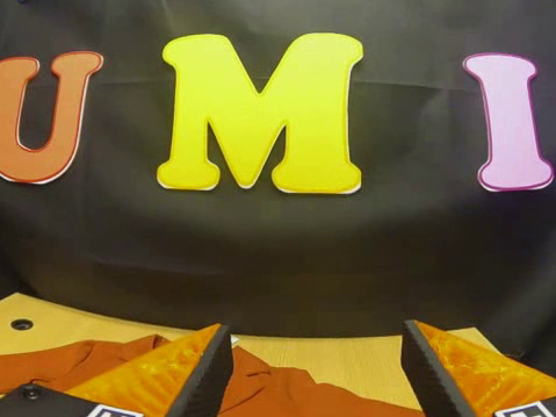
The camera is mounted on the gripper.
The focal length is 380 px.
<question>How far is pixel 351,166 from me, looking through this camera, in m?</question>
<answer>Roughly 0.612 m.</answer>
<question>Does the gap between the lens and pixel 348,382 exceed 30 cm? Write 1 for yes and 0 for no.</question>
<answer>1</answer>
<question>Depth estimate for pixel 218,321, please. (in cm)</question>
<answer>That's 74.5 cm.</answer>
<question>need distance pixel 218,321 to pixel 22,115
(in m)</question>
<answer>roughly 0.627 m</answer>
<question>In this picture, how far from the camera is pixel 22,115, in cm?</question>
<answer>Close to 61.6 cm.</answer>
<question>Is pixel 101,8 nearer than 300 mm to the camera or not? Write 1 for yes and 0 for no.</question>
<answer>0</answer>
